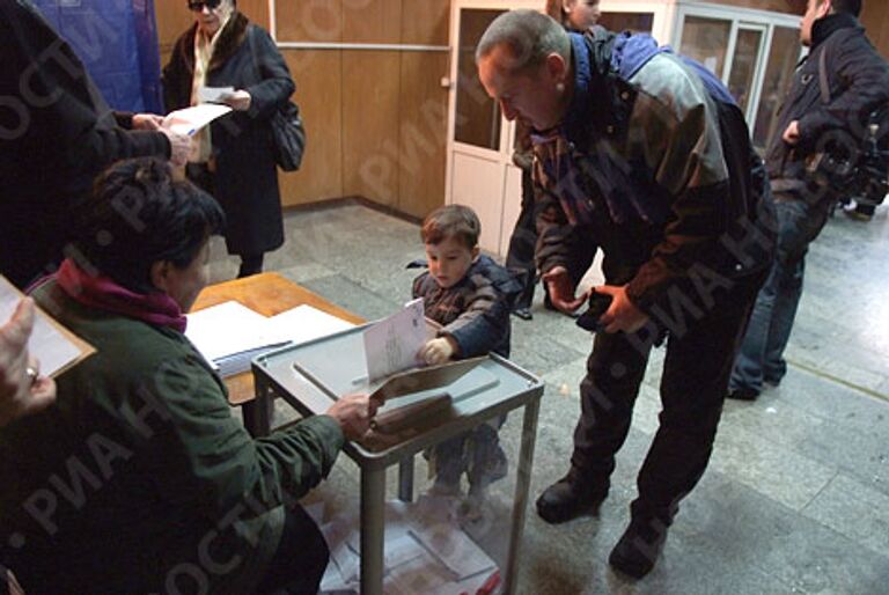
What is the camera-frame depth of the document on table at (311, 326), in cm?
162.5
